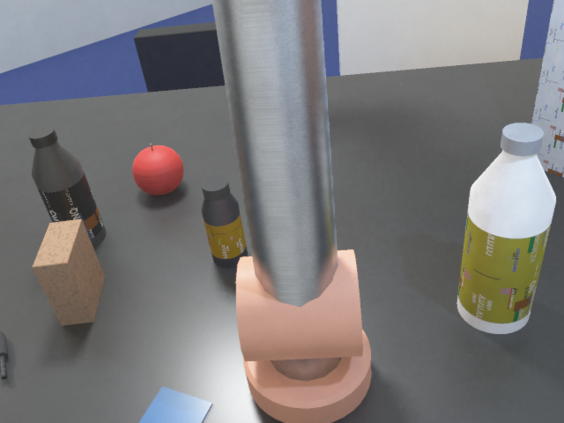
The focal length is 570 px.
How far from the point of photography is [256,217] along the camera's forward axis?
0.417 meters

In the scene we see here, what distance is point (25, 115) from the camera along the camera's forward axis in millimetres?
1068

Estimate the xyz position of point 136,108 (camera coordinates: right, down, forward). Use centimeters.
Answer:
(-26.6, -18.7, 103.6)

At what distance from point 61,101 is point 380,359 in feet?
2.735

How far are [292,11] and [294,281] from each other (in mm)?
196

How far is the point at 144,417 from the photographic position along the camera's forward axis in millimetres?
524

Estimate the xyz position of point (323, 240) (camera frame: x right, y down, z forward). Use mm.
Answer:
(31, 21, 428)

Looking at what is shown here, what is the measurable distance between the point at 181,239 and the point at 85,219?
120mm

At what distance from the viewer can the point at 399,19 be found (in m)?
2.231

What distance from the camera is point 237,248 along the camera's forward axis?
0.662 meters

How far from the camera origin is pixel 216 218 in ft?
2.062

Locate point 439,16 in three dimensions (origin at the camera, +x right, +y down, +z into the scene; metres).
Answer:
(0.597, -0.743, 2.217)

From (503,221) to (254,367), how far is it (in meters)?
0.248

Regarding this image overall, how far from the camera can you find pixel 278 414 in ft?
1.643

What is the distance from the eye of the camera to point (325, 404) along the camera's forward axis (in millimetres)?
483

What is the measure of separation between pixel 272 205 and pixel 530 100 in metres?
0.656

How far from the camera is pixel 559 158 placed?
735mm
